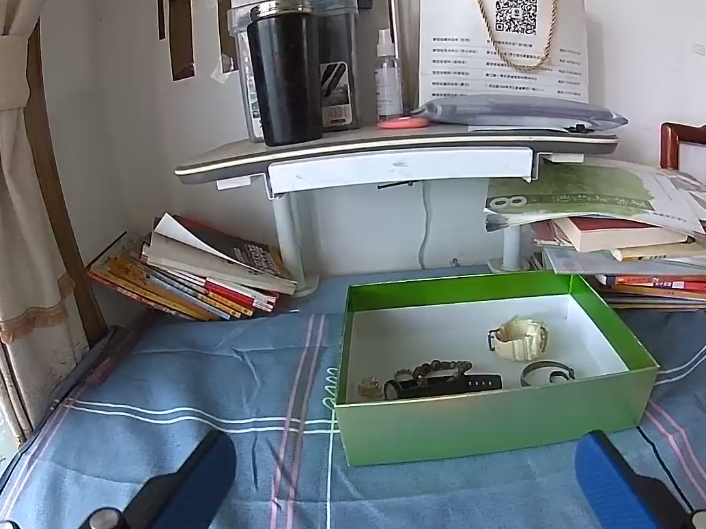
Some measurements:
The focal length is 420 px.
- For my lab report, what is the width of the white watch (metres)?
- 0.067 m
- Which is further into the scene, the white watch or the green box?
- the green box
